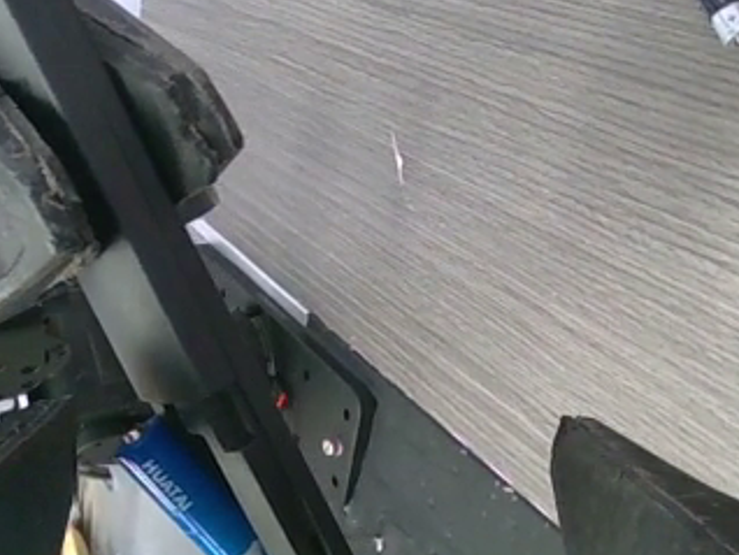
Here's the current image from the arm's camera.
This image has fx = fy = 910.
Input: Which is the more distant of the blue battery at x=191, y=507 and point x=386, y=377?
Output: point x=386, y=377
Input: How far is point x=468, y=370 away from point x=714, y=314? No need to be exact.
Output: 12 cm
Input: Need depth of point x=75, y=251 from the camera. No need to be exact.
Output: 11 cm
Input: Between the blue battery at x=191, y=507 and point x=131, y=284, how far is it? No need to be exact.
Output: 4 cm
